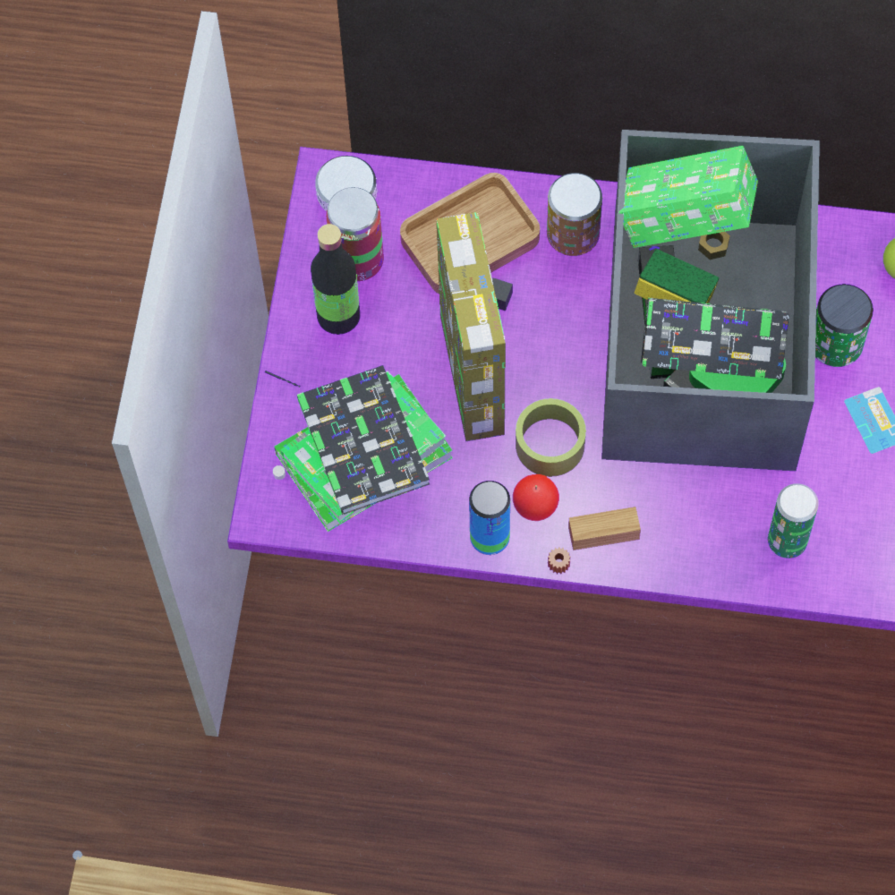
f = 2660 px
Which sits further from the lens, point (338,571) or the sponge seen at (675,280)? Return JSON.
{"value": "point (338,571)"}
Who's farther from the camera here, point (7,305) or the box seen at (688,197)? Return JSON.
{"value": "point (7,305)"}
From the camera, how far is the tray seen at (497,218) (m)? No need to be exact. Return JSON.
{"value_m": 3.7}
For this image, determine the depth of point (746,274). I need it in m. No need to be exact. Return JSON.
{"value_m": 3.7}
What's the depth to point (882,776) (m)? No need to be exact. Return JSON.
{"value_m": 4.3}
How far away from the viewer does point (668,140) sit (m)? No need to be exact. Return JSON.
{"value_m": 3.5}
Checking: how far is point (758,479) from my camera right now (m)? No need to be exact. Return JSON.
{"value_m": 3.5}
